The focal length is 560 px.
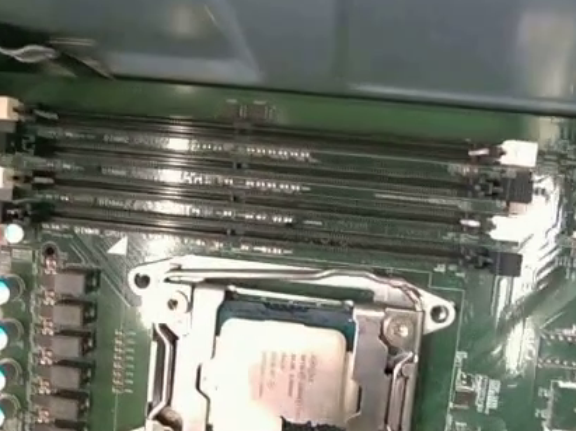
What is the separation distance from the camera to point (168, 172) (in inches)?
6.98

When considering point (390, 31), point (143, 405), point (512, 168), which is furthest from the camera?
point (143, 405)

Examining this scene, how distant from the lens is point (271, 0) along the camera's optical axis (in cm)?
9.8

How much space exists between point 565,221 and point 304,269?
81 mm

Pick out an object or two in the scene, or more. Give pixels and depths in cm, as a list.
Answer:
- green motherboard [562, 367]: 17.3 cm
- cpu [279, 375]: 17.1 cm

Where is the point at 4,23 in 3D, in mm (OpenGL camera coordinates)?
(-71, 48, -139)

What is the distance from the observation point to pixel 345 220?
0.569ft

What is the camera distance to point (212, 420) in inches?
6.90

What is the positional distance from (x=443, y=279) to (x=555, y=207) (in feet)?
0.132

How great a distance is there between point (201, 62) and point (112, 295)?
0.081 m

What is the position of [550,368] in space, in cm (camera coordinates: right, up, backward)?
(8.3, -4.8, -17.4)

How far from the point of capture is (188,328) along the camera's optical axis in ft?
0.578

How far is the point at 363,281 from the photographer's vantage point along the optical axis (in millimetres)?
173

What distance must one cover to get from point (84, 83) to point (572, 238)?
0.528 ft

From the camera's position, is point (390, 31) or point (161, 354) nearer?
point (390, 31)

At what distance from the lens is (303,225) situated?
0.175 m

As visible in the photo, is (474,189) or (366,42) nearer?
(366,42)

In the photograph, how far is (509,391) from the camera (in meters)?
0.175
